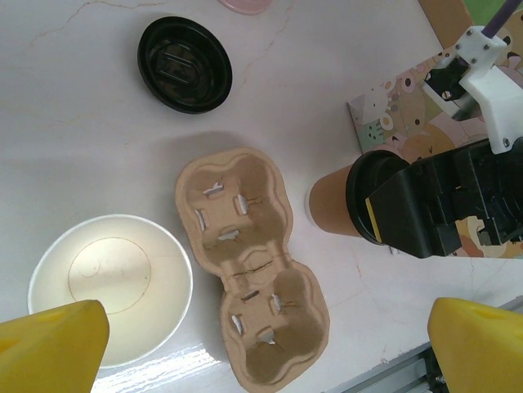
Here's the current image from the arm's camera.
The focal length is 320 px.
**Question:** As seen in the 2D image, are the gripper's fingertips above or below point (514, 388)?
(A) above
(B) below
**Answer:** (A) above

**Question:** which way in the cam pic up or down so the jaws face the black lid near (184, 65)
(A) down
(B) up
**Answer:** (B) up

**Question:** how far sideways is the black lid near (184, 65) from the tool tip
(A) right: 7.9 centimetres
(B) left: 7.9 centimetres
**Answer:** (B) left: 7.9 centimetres

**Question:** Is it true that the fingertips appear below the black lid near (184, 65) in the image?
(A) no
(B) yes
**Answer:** (B) yes

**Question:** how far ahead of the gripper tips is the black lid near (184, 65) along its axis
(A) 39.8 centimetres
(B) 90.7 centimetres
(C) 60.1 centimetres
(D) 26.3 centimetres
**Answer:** (D) 26.3 centimetres

